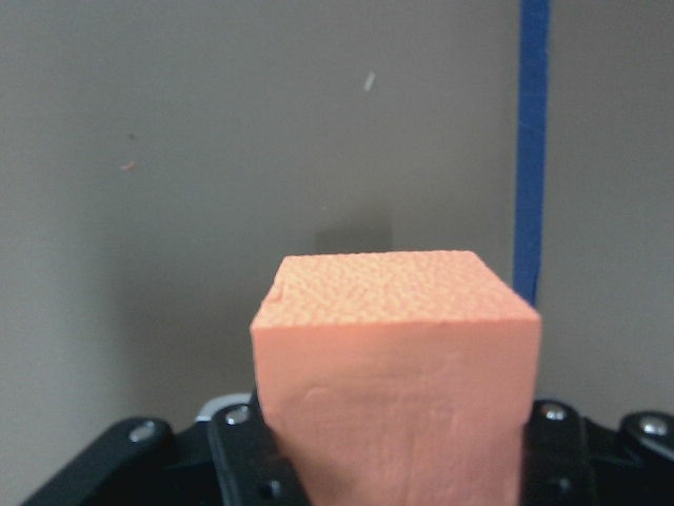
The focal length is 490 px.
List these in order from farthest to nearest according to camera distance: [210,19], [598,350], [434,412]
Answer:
[598,350] → [210,19] → [434,412]

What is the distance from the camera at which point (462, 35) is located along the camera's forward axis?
0.168 metres

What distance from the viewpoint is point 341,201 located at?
178 mm

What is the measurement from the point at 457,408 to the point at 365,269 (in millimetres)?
50

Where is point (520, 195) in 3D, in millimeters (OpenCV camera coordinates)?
(63, -20, 178)

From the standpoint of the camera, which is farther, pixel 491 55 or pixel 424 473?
pixel 491 55

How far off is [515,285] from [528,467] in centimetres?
10.6

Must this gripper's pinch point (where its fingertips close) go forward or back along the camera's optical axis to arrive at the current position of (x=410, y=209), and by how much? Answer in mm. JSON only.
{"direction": "forward", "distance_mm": 20}

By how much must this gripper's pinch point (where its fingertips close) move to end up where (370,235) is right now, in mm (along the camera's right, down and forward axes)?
(-2, -44, 22)

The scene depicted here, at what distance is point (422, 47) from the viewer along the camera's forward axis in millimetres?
168

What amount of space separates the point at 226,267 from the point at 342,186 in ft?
0.172

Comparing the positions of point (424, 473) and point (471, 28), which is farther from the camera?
point (471, 28)

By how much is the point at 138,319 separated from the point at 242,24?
0.114 metres

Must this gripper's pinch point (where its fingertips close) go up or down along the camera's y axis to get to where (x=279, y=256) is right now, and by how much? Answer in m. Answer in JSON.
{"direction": "up", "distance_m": 0.037}

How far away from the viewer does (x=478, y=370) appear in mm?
107

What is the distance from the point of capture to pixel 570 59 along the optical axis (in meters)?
0.169

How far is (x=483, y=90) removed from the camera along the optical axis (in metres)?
0.171

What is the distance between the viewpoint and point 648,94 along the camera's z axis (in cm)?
17.1

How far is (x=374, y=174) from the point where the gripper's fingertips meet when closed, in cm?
6.8

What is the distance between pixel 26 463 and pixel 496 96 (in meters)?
0.231

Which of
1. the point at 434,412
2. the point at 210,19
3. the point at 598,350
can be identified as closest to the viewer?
the point at 434,412

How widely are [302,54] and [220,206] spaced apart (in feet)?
0.198

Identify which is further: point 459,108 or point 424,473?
point 459,108

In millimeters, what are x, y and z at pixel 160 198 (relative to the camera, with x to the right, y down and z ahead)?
(-67, -19, 179)

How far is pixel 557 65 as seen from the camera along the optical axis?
0.169 m

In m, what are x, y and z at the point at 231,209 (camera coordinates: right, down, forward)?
(-0.042, -0.015, 0.179)

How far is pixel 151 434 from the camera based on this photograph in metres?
0.101
